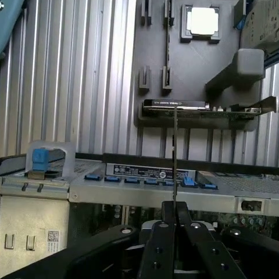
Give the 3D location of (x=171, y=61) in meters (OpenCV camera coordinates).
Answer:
(0.053, -0.127, 0.374)

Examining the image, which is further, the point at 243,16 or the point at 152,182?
the point at 243,16

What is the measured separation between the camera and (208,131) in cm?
38.0

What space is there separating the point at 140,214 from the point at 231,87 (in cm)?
25.5

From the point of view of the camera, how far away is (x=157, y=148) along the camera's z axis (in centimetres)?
38.2

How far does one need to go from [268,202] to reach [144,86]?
0.234m

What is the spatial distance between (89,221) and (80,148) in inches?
4.94

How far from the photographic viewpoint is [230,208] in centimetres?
21.0

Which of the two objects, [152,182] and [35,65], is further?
[35,65]

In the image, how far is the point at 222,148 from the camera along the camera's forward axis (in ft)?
1.243

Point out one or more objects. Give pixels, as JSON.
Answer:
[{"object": "ram", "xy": [175, 157]}]

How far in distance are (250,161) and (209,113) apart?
0.446 feet

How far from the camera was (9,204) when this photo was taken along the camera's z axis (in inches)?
8.62

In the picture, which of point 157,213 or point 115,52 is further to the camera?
point 115,52

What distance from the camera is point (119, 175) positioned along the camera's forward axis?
1.210 ft

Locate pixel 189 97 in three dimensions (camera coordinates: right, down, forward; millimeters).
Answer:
(83, -68, 373)

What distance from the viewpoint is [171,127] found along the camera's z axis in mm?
380

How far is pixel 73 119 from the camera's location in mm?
386
